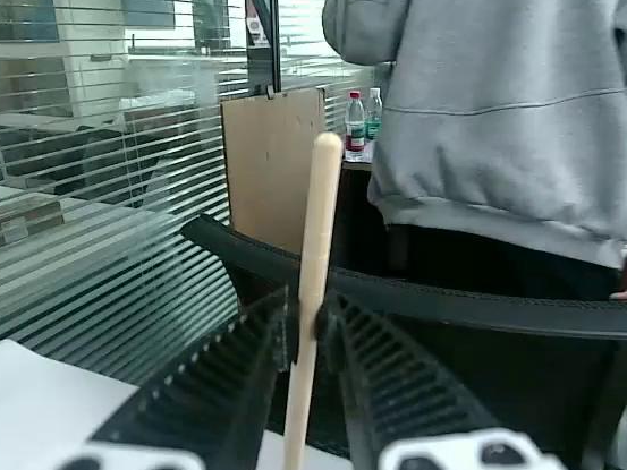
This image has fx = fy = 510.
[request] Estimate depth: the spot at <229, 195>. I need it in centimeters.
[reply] 112.9 centimeters
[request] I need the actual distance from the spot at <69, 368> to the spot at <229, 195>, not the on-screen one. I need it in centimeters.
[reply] 57.3 centimeters
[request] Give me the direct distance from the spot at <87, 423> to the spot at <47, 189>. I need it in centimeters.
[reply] 39.6 centimeters
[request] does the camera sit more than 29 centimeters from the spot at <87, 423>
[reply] yes
